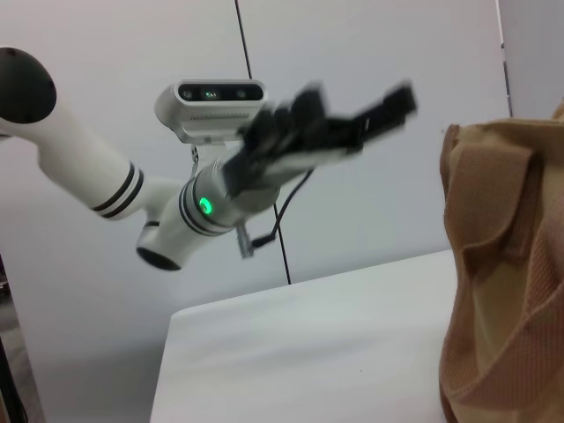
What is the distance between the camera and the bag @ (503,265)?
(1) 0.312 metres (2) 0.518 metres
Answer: (1) 0.312 metres
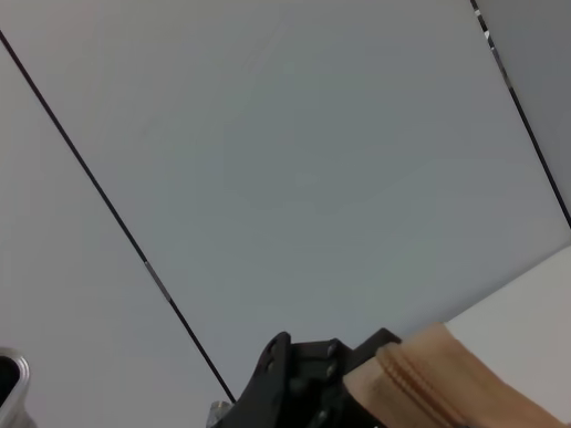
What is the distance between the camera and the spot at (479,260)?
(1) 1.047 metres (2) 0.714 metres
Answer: (2) 0.714 metres
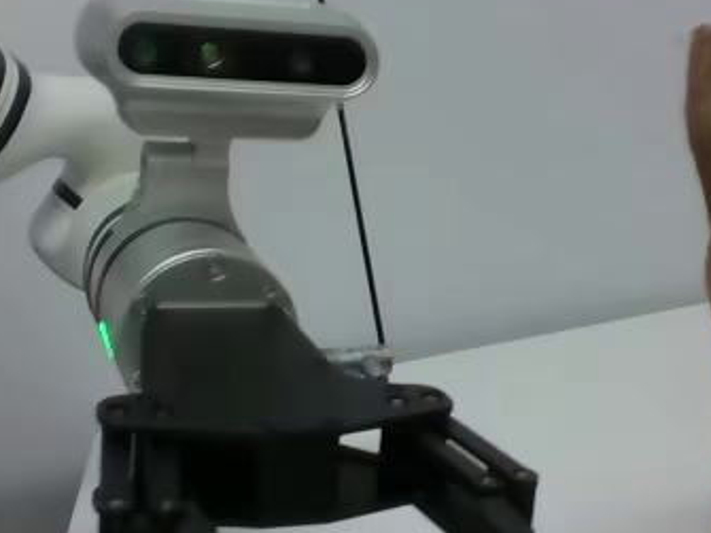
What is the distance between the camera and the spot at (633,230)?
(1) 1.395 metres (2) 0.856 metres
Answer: (2) 0.856 metres
